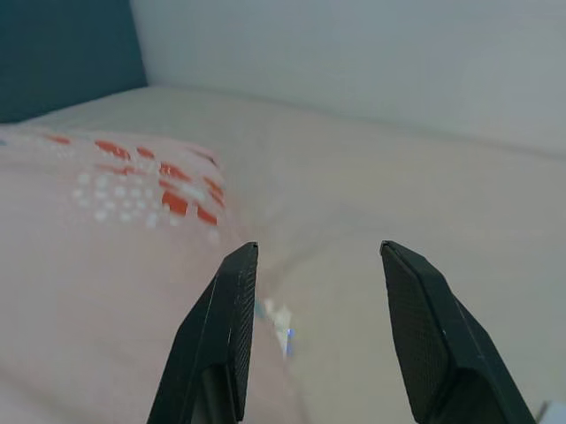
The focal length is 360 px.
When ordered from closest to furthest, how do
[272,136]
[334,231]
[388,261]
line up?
[388,261] → [334,231] → [272,136]

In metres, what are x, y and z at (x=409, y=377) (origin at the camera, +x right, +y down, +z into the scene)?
(0.030, 0.041, 0.084)

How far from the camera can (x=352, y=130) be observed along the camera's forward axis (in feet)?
2.76

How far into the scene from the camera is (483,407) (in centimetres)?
6.2

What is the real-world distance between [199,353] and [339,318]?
0.34 meters

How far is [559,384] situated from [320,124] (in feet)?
2.22

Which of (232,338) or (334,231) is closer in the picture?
(232,338)

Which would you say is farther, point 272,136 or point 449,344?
point 272,136

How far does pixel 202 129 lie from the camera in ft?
2.77

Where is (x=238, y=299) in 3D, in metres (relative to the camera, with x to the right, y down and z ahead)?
(-0.010, 0.021, 0.079)

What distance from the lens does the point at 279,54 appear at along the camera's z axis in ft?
3.00

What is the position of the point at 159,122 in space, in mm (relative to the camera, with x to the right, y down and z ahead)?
(-311, -208, 877)

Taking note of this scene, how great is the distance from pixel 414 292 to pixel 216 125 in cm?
83.0

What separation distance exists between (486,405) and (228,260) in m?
0.06

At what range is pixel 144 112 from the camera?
0.93 metres

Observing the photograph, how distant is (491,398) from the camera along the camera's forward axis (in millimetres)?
61

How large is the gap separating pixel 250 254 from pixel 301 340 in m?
0.29

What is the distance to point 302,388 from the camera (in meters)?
0.32

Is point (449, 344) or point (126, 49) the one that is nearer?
point (449, 344)

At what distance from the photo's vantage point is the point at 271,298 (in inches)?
16.15

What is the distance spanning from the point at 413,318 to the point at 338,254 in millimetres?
401

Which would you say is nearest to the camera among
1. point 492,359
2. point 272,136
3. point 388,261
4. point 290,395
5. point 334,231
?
point 492,359

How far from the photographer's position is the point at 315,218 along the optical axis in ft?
1.81
